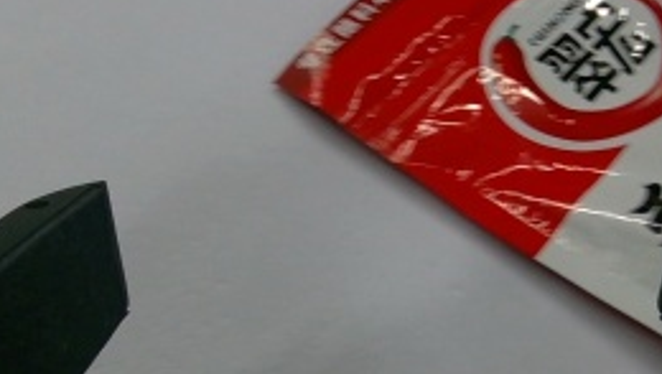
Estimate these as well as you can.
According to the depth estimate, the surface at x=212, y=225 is 16 centimeters from the camera.
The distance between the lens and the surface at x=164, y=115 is 18 centimeters.
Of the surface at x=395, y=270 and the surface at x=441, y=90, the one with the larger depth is the surface at x=441, y=90.
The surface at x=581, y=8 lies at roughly 19 centimeters from the camera.
